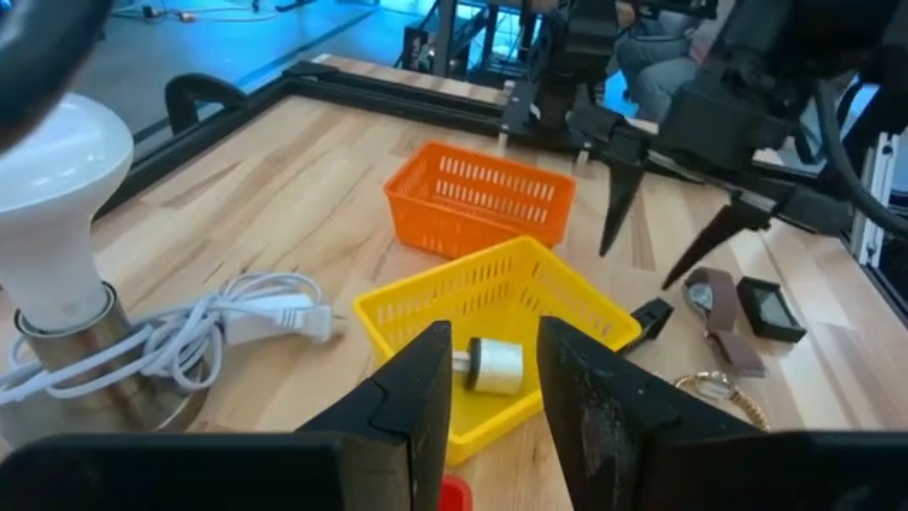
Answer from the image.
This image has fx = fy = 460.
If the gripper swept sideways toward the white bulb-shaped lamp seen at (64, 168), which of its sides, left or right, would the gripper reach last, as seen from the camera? Left
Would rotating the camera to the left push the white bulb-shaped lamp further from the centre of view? No
